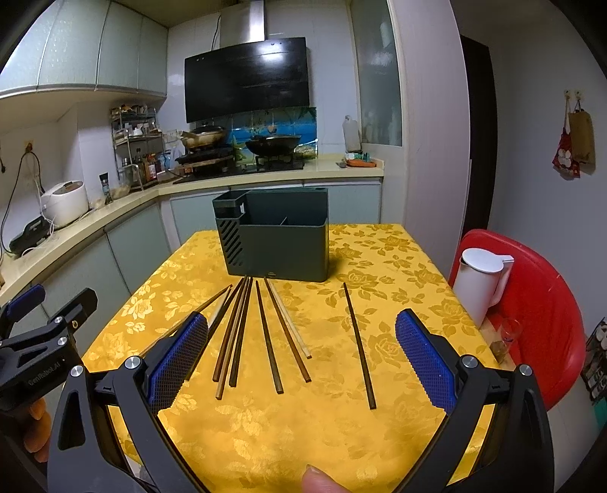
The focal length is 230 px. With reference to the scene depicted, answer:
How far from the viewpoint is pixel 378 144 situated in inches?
42.09

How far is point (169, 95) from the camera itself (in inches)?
50.89

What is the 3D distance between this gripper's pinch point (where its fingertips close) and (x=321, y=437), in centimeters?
16.7

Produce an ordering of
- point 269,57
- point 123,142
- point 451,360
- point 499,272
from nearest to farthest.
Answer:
point 451,360 < point 499,272 < point 123,142 < point 269,57

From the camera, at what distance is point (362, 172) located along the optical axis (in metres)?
1.048

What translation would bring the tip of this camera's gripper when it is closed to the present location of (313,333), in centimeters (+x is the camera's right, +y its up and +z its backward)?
(1.6, -8.7, -19.4)

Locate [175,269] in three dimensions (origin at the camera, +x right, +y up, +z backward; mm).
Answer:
(-308, -50, -511)

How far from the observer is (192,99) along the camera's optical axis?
1221mm

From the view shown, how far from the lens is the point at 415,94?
64.2cm

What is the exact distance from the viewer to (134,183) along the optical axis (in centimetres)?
116.5

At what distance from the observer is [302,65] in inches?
44.99

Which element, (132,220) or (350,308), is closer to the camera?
(350,308)

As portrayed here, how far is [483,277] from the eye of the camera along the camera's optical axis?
1.513 ft

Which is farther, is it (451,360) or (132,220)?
(132,220)

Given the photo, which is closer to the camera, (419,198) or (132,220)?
(419,198)

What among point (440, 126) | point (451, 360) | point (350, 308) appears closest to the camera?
point (451, 360)

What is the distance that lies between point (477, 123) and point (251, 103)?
1.730 meters

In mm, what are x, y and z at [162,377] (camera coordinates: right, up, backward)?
(-49, -45, -62)

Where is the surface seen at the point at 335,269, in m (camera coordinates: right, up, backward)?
(0.070, -0.043, -0.475)

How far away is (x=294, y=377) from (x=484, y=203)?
2.189 meters

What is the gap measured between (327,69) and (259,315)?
5.352ft

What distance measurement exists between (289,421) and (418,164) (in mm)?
883

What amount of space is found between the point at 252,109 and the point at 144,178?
32.85 inches

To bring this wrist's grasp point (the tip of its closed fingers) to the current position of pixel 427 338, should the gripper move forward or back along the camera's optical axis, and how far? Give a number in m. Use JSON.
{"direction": "back", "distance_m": 0.050}

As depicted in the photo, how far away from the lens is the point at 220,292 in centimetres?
41.9

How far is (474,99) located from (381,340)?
201.1 centimetres

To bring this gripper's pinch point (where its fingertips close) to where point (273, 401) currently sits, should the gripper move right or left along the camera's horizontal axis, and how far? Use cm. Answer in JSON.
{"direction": "left", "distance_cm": 3.3}
